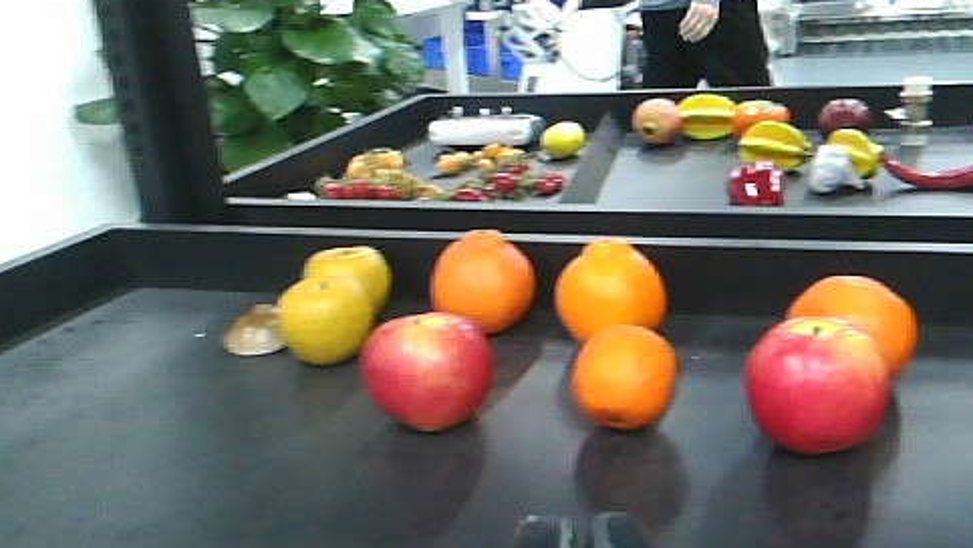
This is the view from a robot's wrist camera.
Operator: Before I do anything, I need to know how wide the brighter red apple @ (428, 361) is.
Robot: 0.098 meters.
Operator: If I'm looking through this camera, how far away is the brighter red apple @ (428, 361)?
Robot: 0.730 meters.
